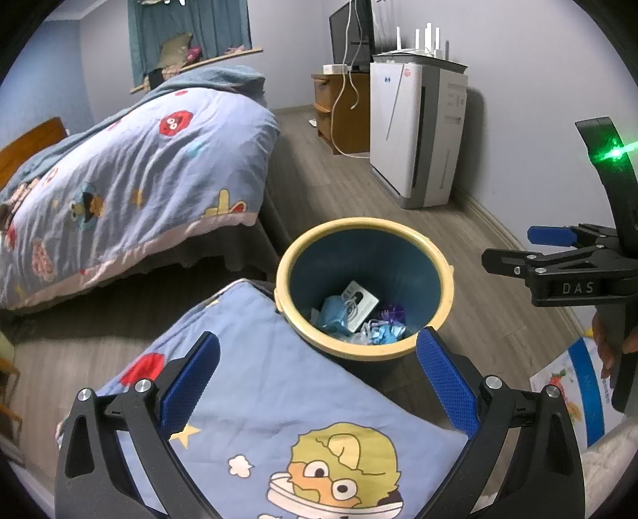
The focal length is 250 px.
Prompt: I'm trying to figure out how much farther back pixel x=270, y=72 is than the cartoon-print pillow located at x=279, y=399. Any idea? [cm] Round it.
Response: 185

Prompt: I'm trying to figure out how much farther back pixel x=367, y=327 is than pixel x=172, y=218. Any idea? [cm] Round it.
Response: 11

Prompt: I'm trying to figure out how much farther back pixel x=480, y=155 is than pixel x=244, y=456. Any idea? [cm] Round it.
Response: 51

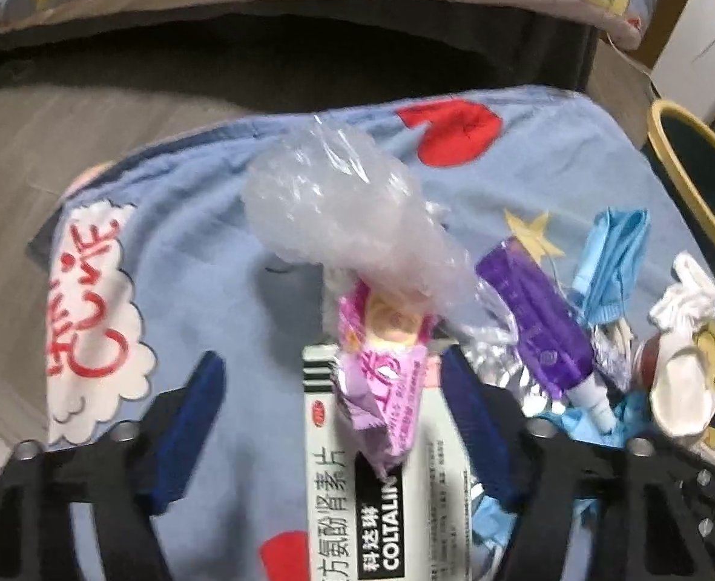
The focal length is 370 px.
Prompt: I'm trying to figure out how much farther back pixel x=129, y=229 is than the pink wrapper located at x=382, y=380. Any idea? [cm] Round it.
Response: 5

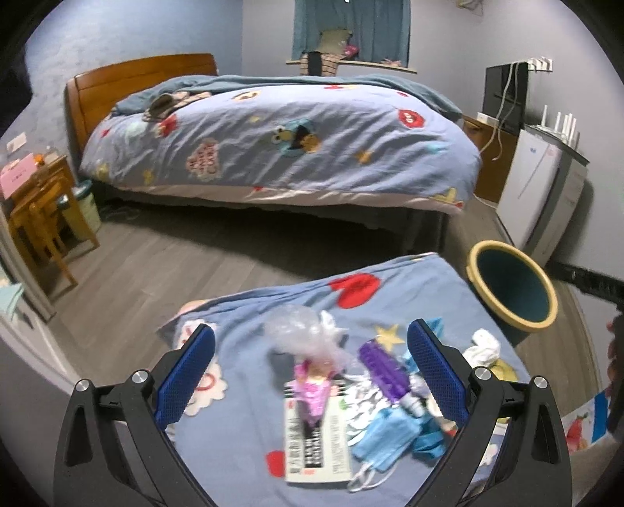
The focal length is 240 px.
Prompt: I'm trying to figure out how much farther back pixel x=185, y=217 is than the printed black-and-white leaflet located at x=316, y=449. Any idea? [cm] Round it.
Response: 80

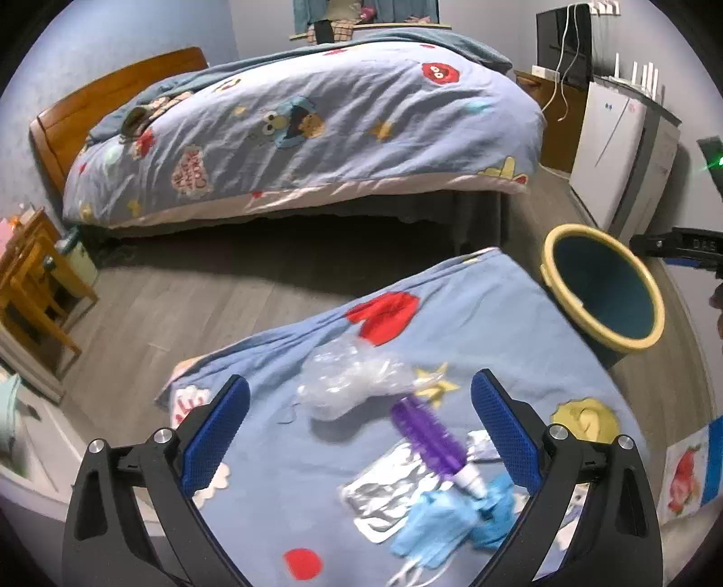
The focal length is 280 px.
Prompt: I'm trying to figure out how much farther back the purple tube located at x=431, y=435 is than the blue face mask located at x=445, y=526. Any idea? [cm] Round it.
Response: 6

